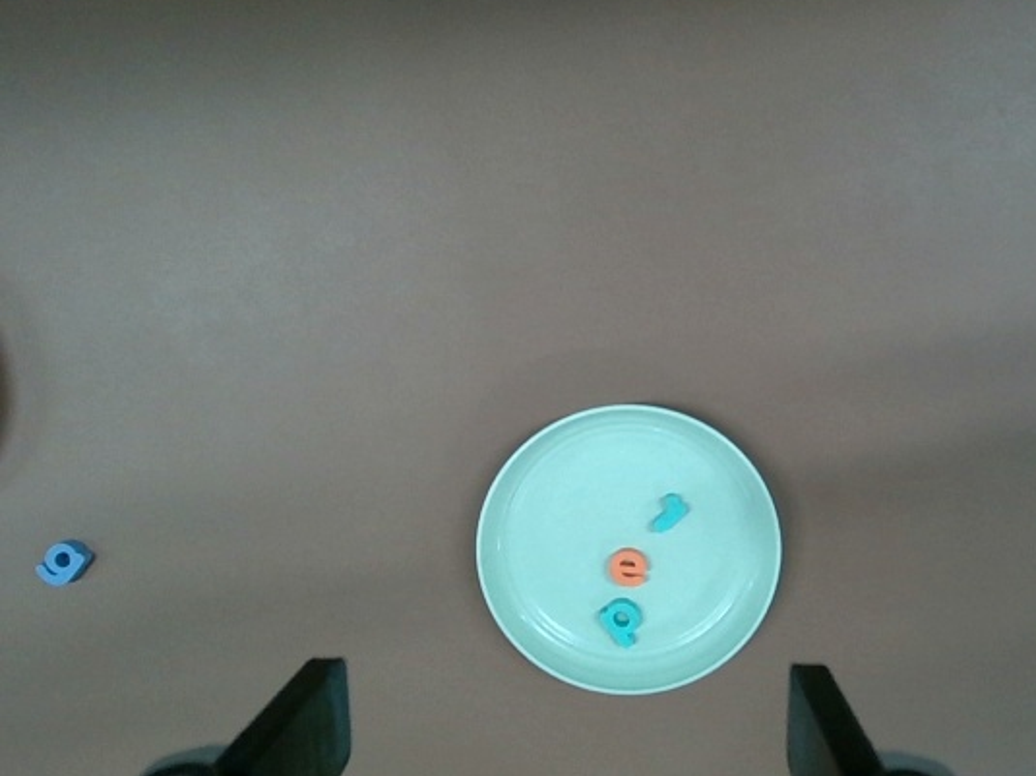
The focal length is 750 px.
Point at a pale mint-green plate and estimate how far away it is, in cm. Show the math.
Location: (574, 500)
Endpoints: (477, 549), (779, 549)
Span in pixels = 779 - 477 = 302 px
Physical span ≈ 19.8 cm
Depth = focal length * physical span / span in pixels = 750 * 19.8 / 302 = 49.2 cm
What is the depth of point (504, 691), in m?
0.530
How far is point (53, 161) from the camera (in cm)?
47.7
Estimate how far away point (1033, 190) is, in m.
0.469
